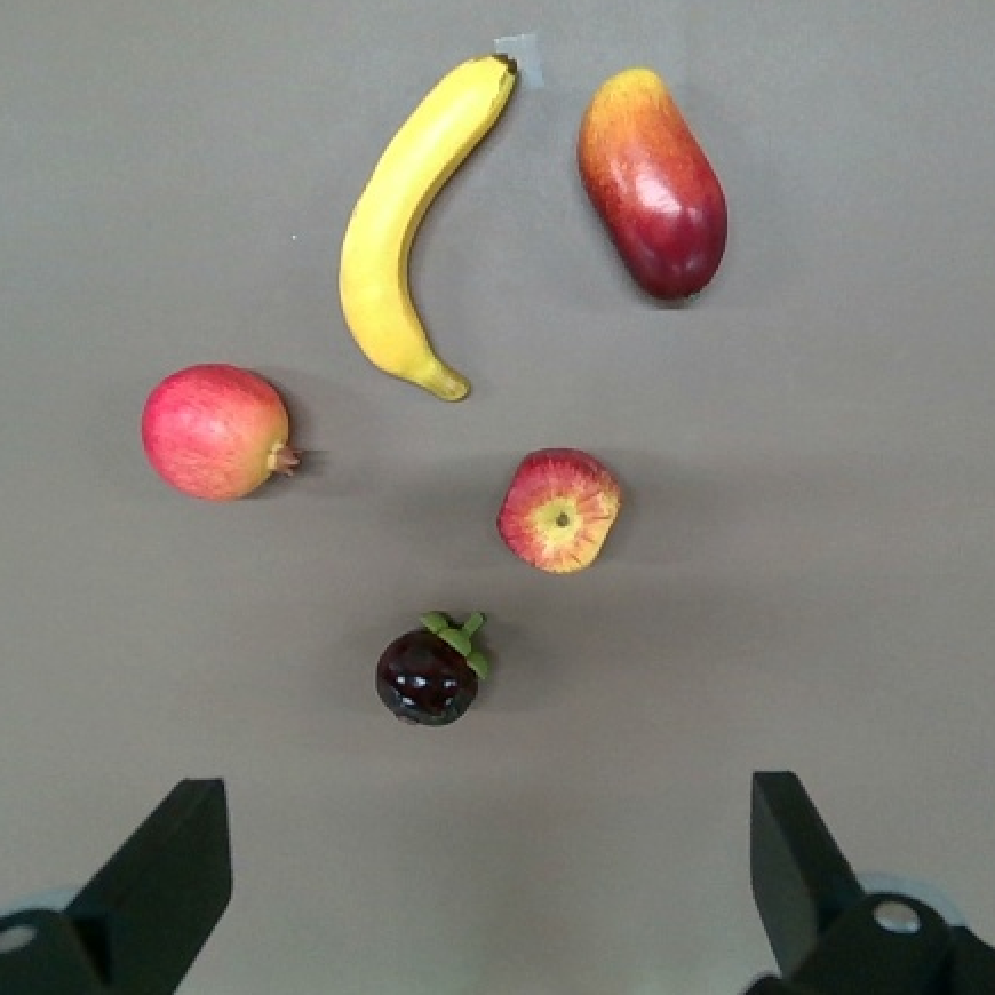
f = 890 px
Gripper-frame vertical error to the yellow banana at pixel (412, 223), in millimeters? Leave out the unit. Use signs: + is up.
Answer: 164
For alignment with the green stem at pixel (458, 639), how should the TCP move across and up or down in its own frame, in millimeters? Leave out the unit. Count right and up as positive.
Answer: [-46, -78]
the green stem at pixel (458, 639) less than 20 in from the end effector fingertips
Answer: yes
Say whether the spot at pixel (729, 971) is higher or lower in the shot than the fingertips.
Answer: lower
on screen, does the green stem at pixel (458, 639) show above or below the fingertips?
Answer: above
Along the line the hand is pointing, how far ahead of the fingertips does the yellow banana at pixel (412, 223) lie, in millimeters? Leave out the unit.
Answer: 339
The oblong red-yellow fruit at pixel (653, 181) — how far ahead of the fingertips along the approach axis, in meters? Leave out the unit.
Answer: 0.304
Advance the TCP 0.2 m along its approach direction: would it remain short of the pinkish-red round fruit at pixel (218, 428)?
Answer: yes
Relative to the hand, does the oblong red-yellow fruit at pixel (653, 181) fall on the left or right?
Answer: right
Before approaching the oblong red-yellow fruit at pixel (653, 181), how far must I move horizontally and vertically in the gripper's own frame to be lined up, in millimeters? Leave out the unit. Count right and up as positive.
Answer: [61, 178]
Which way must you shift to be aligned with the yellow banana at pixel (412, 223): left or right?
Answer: left
